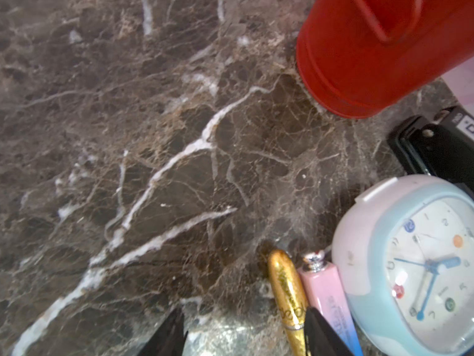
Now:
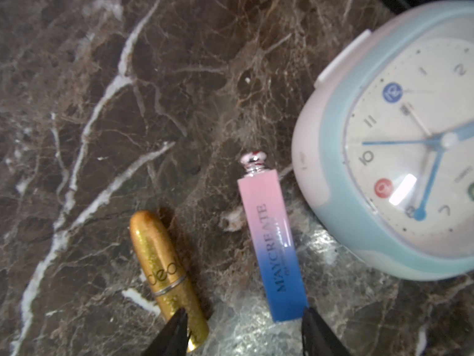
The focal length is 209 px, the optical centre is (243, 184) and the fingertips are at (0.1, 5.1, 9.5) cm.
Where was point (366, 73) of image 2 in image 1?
[405, 213]
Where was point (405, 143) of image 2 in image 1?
[414, 262]
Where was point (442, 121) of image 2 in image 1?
[434, 252]
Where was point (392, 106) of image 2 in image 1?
[408, 234]
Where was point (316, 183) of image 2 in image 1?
[359, 278]
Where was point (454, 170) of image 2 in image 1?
[438, 287]
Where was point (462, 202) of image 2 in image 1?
[441, 311]
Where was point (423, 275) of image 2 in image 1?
out of view
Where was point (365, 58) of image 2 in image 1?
[402, 201]
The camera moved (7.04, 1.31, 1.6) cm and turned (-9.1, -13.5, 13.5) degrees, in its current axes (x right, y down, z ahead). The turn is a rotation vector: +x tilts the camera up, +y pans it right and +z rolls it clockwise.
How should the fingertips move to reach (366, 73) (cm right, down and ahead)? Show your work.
In image 1: (405, 213)
Lens distortion: small
With the camera's turn undone = (405, 213) rotated by (9.1, 13.5, -13.5) degrees = (504, 127)
Parallax in x = 504 - 366 = 138 px
Pixels from centre = 504 - 243 = 261 px
Depth = (focal length · move right - pixels from centre · move ahead) / parallax = (209 · 7.04 - 261 · 1.6) / 138 = (1471.36 - 417.6) / 138 = 1053.76 / 138 = 7.6 cm
Right of the camera ≈ 4.5 cm
Down from the camera ≈ -3.8 cm
From the fingertips = (right, down, depth) - fingertips = (4.5, -3.8, 7.6) - (0.1, 5.1, 9.5) = (4.4, -8.9, -1.9) cm
Between the fingers? no
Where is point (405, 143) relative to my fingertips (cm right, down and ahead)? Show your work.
In image 1: (414, 262)
Lens distortion: small
With the camera's turn undone = (414, 262) rotated by (9.1, 13.5, -13.5) degrees = (523, 185)
Parallax in x = 523 - 405 = 118 px
Pixels from centre = 523 - 243 = 280 px
Depth = (focal length · move right - pixels from centre · move ahead) / parallax = (209 · 7.04 - 280 · 1.6) / 118 = (1471.36 - 448) / 118 = 1023.36 / 118 = 8.7 cm
Right of the camera = (x - centre x) · depth / focal length = (405 - 243) · 8.7 / 209 = 6.7 cm
Down from the camera = (y - centre y) · depth / focal length = (143 - 184) · 8.7 / 209 = -1.7 cm
From the fingertips = (right, down, depth) - fingertips = (6.7, -1.7, 8.7) - (0.1, 5.1, 9.5) = (6.6, -6.8, -0.8) cm
Between the fingers? no
